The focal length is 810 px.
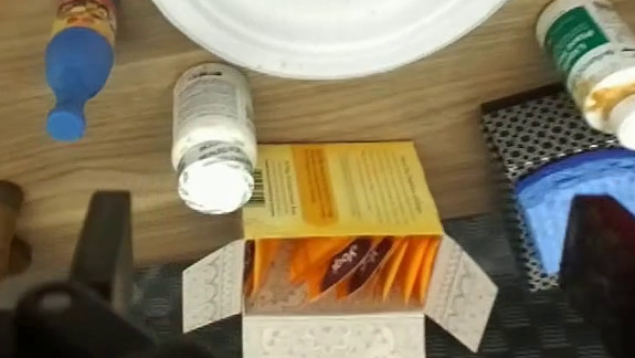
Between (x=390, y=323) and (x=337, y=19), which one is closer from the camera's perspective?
(x=337, y=19)

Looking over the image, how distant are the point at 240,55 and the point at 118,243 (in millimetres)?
320

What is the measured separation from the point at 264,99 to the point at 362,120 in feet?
0.21

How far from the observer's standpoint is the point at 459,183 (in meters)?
0.55

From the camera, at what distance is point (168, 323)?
0.60m

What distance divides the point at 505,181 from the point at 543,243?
0.04 meters

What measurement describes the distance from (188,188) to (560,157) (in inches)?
7.95

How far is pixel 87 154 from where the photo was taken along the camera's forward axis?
0.50 metres

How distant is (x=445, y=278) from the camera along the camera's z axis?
47.5 cm

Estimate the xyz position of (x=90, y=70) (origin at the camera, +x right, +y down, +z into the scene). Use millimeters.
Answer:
(-106, -51, 365)

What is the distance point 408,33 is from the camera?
0.46 m

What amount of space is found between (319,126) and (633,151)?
172 millimetres

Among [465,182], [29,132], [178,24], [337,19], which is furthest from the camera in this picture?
[465,182]

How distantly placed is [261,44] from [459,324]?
0.19 meters

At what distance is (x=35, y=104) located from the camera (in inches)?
18.43

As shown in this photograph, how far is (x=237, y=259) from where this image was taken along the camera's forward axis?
46.0cm

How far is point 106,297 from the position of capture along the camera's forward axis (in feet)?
0.40

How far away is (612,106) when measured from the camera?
1.358 feet

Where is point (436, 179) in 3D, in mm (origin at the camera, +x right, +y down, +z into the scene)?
(76, -1, 548)

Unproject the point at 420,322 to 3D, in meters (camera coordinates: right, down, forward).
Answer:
(0.059, 0.085, 0.509)

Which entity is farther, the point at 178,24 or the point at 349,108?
the point at 349,108

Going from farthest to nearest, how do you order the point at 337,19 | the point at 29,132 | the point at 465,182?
the point at 465,182 > the point at 29,132 > the point at 337,19
